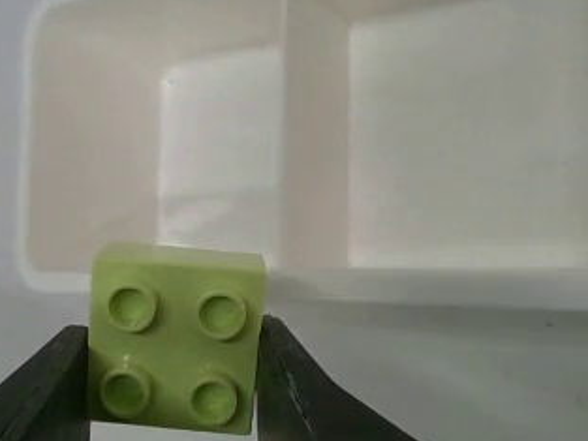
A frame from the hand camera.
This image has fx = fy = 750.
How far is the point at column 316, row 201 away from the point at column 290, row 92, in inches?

approx. 1.3 in

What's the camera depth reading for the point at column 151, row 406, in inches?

approx. 5.2 in

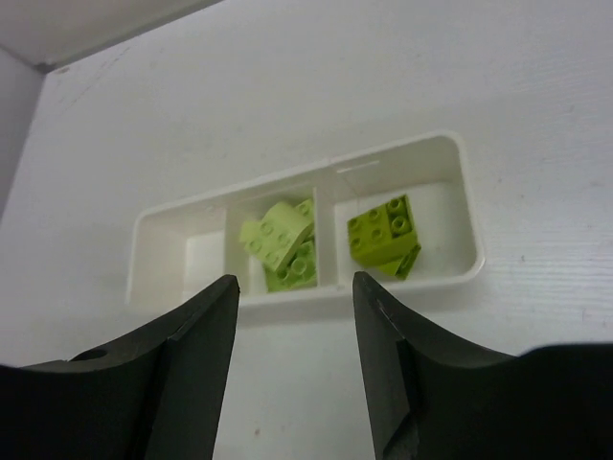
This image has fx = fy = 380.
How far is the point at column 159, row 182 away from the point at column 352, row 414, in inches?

approx. 13.0 in

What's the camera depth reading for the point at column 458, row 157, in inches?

approx. 9.3 in

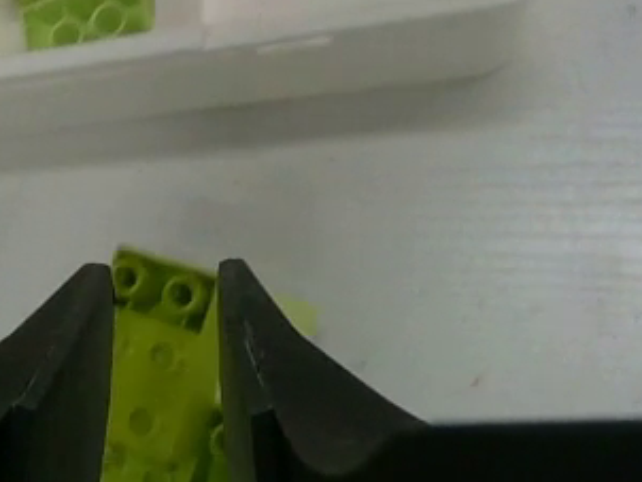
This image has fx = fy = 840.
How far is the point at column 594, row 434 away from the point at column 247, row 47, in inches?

approx. 7.6 in

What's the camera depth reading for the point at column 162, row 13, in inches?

approx. 9.5 in

